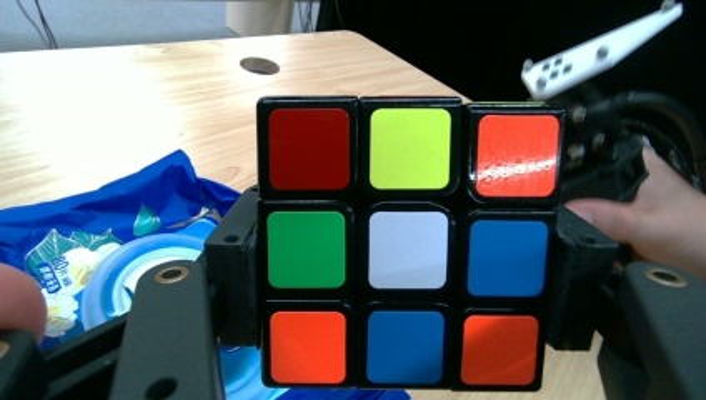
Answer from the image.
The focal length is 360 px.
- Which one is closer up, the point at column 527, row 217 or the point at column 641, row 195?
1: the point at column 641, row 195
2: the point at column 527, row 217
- 2
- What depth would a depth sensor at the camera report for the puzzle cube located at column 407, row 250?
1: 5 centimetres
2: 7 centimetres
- 2
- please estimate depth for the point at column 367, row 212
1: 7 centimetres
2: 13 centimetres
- 1
